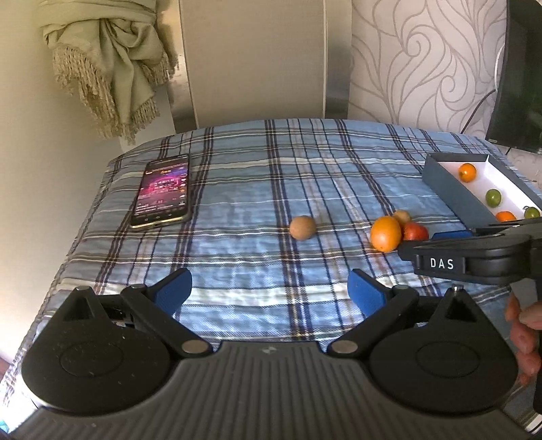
(1) How far off is the spot at x=186, y=382 from whoever took this picture? In cm, please. Just the number.
Solution: 4.5
(2) How far off is the spot at x=178, y=4 from whoever took this picture? In cm, please. Just the number.
Solution: 34.7
(3) How far off is the spot at x=157, y=66 from whoever took this picture? In cm, please. Just the number.
Solution: 40.3
(4) How far off is the spot at x=387, y=89 from whoever took this picture? In cm, please. Just the number.
Solution: 52.5
(5) How far off is the spot at x=259, y=181 from whoever took this picture? In cm, please. Just the number.
Solution: 33.3
(6) How far off is the spot at x=65, y=215 from whoever took this picture? In cm, please. Just the number.
Solution: 34.6
(7) Depth estimate for the spot at x=147, y=366, please. In cm, please. Just the number.
Solution: 4.8
